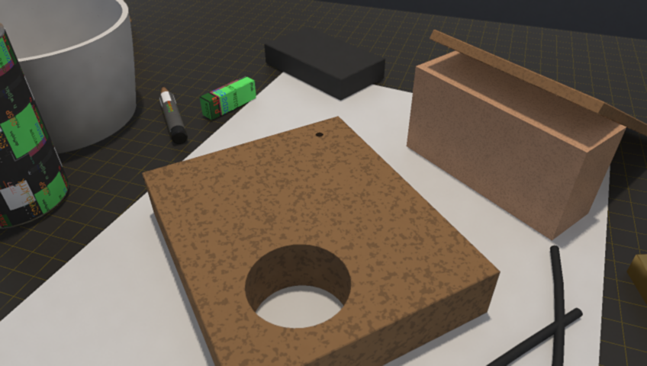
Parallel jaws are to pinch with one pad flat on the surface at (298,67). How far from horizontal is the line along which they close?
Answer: 0 deg
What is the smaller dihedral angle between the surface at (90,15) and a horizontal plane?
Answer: 83 deg
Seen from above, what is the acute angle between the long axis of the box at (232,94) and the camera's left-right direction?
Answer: 47 deg
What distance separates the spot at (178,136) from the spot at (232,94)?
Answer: 6.4 cm
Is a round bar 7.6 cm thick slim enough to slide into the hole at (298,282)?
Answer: no
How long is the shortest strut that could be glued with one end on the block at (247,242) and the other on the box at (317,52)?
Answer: 7.9 cm
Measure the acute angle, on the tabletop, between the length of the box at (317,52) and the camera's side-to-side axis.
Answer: 46 deg
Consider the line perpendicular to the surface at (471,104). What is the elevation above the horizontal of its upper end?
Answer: 0 deg
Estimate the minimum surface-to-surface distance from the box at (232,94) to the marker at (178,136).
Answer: 1.8 cm
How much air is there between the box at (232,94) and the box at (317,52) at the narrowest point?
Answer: 5.1 cm
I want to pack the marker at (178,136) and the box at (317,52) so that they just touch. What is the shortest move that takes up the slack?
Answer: 10.5 cm
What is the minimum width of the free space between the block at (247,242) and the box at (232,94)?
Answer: 9.2 cm
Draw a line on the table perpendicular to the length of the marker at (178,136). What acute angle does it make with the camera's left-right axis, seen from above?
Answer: 22 deg
